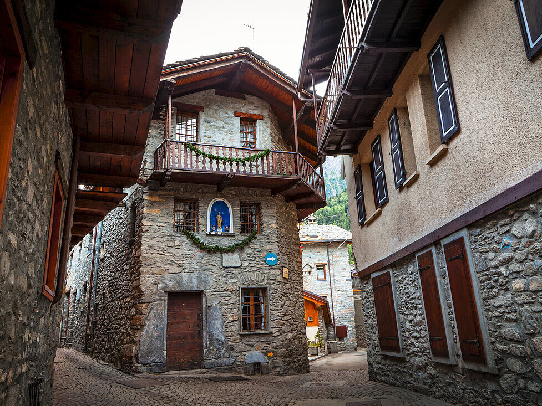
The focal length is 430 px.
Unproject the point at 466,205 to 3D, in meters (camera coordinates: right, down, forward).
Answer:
(2.51, 0.04, 5.41)

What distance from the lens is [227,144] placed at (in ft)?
44.6

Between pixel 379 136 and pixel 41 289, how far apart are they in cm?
658

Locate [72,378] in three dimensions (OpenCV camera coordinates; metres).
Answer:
(-4.23, 3.76, 9.16)

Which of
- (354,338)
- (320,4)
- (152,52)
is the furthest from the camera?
(354,338)

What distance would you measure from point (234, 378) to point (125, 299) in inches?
158

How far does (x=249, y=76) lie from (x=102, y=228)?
310 inches

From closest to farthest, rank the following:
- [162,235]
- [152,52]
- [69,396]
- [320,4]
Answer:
[152,52] < [69,396] < [320,4] < [162,235]

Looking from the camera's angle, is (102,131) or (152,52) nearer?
(152,52)

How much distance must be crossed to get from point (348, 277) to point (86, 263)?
48.7 feet

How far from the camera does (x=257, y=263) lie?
12470 millimetres

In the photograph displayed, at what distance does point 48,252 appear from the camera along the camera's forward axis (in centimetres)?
462

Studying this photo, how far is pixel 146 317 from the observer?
11028mm

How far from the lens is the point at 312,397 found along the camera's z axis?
7348mm

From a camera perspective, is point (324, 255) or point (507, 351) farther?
point (324, 255)

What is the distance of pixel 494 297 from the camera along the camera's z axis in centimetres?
484

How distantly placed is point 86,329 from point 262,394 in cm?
1022

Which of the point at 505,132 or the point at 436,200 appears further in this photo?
the point at 436,200

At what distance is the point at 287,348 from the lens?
40.1 feet

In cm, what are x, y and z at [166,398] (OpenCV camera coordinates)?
(-182, 343, 748)

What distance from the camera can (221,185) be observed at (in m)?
12.3

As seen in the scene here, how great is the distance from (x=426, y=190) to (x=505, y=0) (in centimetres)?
285

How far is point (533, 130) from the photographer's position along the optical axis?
415 centimetres
